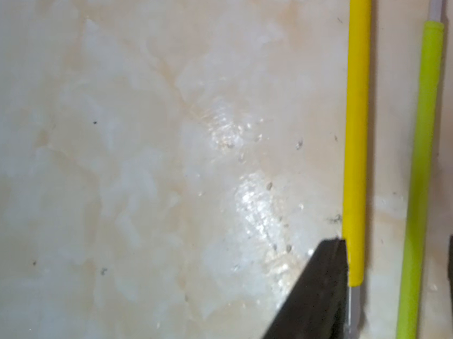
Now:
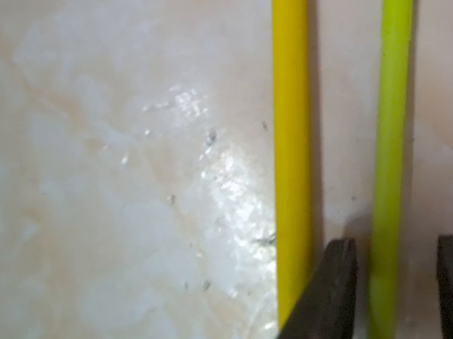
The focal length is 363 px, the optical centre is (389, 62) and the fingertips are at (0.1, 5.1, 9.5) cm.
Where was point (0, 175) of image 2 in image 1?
[159, 161]
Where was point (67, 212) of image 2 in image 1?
[200, 189]
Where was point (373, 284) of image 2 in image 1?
[406, 255]
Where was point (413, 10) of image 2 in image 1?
[441, 63]
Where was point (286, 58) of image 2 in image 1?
[355, 92]
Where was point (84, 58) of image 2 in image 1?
[220, 86]
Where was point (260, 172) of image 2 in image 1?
[331, 170]
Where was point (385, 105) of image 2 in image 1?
[420, 130]
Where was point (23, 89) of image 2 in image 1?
[179, 104]
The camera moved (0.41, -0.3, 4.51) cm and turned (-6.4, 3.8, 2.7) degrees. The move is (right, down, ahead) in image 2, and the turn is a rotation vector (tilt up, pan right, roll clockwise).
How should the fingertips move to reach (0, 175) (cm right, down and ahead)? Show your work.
In image 1: (159, 161)
Lens distortion: small
With the camera's turn undone = (159, 161) rotated by (6.4, -3.8, -2.7) degrees = (135, 133)
Parallax in x = 135 - 0 = 135 px
Pixels from centre = 135 - 389 = -254 px
Depth = (focal length * move right - pixels from centre * move ahead) / parallax = (363 * 0.41 - (-254) * 4.51) / 135 = (148.83 - (-1145.54)) / 135 = 1294.37 / 135 = 9.6 cm
Right of the camera ~ -10.4 cm
Down from the camera ~ 2.8 cm
Offset = (right, down, depth) - fingertips = (-10.4, 2.8, 9.6) - (0.1, 5.1, 9.5) = (-10.5, -2.3, 0.1) cm
If I closed now, would that point be between the fingertips? no
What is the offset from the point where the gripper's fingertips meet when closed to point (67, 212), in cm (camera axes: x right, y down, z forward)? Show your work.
In image 1: (200, 189)
Lens distortion: small
With the camera's turn undone = (200, 189) rotated by (6.4, -3.8, -2.7) degrees = (181, 158)
Parallax in x = 181 - 67 = 114 px
Pixels from centre = 181 - 389 = -208 px
Depth = (focal length * move right - pixels from centre * move ahead) / parallax = (363 * 0.41 - (-208) * 4.51) / 114 = (148.83 - (-938.08)) / 114 = 1086.91 / 114 = 9.5 cm
Right of the camera ~ -8.4 cm
Down from the camera ~ 3.7 cm
Offset = (right, down, depth) - fingertips = (-8.4, 3.7, 9.5) - (0.1, 5.1, 9.5) = (-8.5, -1.4, 0.0) cm
If I closed now, would that point be between the fingertips? no
